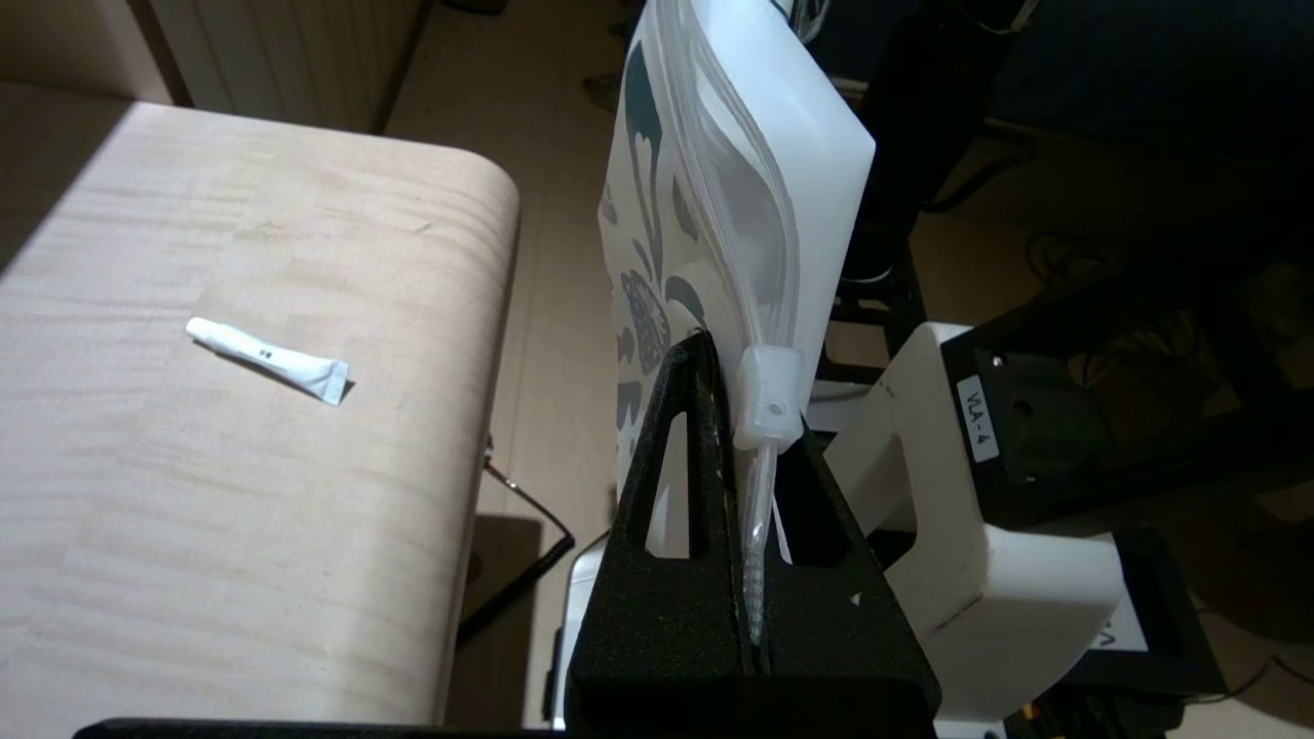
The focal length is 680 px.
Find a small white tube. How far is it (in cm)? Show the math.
Location: (267, 359)
Endpoints: (188, 334), (349, 387)
Apparent size = √((349 − 188)² + (387 − 334)²) = 169 px
Real size ≈ 7.3 cm
Distance = focal length × real size ÷ apparent size = 680 × 7.3 ÷ 169 = 29.4 cm
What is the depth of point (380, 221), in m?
0.357
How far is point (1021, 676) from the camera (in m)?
0.324
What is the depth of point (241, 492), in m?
0.265
